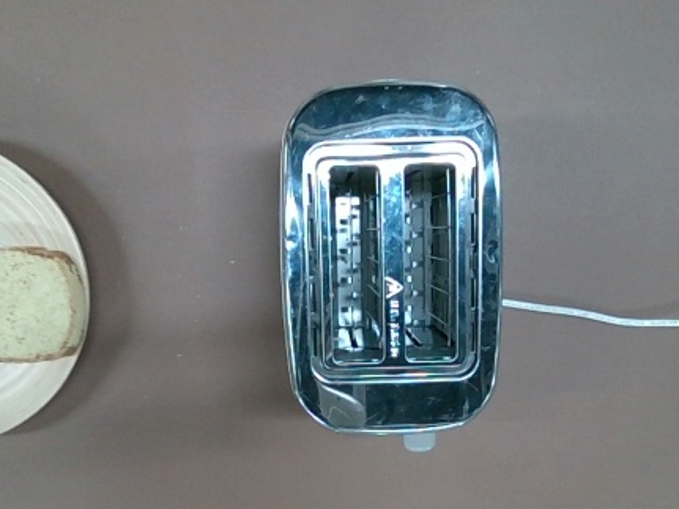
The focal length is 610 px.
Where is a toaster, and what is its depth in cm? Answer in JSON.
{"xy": [389, 204], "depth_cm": 43.1}
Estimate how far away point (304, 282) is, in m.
0.431
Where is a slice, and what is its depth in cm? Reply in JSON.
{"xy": [14, 301], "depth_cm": 59.5}
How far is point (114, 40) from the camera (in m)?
0.588
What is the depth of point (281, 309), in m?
0.618
